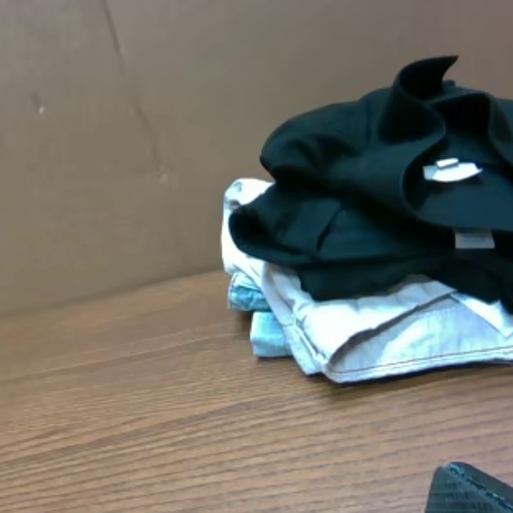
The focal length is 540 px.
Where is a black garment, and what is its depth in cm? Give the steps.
Position in the image: (352, 222)
Endpoints: (419, 273), (435, 60)
Apparent span = √((435 - 419)² + (273 - 60)²) = 214 px
Real span ≈ 14.1 cm
Distance from the camera = focal length × real span / apparent span = 540 × 14.1 / 214 = 35.6 cm
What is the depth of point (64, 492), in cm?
37.6
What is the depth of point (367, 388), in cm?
38.1
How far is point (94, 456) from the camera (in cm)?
40.2
